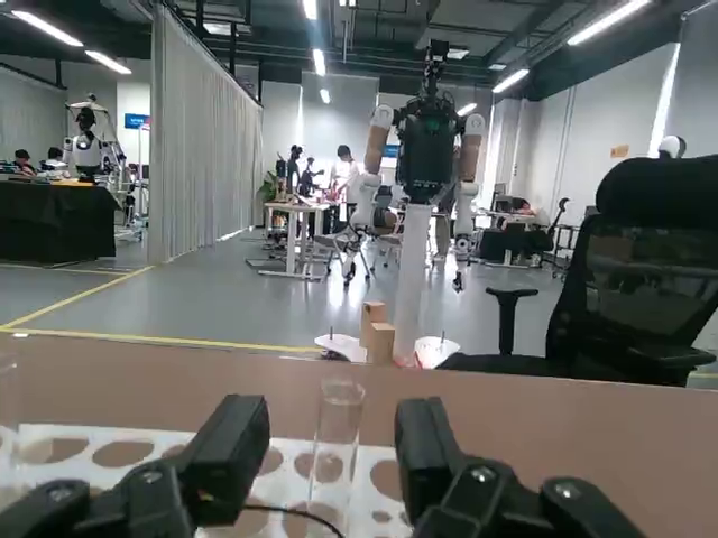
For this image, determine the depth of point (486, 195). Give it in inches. 262.4 in
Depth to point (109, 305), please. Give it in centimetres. 308.3 cm
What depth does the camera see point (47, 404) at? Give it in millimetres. 385 mm
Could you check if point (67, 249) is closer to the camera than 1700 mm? Nope
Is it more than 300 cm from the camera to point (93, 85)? Yep
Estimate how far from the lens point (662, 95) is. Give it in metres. 5.313 m
